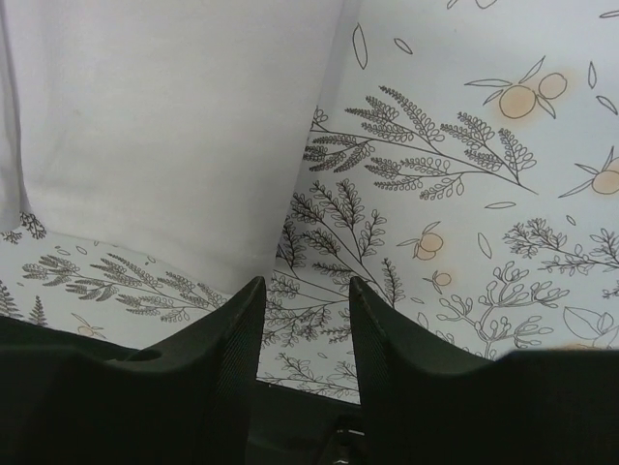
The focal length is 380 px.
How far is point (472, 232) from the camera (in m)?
0.153
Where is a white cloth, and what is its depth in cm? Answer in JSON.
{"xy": [166, 110], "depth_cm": 14.0}
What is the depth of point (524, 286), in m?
0.164
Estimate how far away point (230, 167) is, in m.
0.149
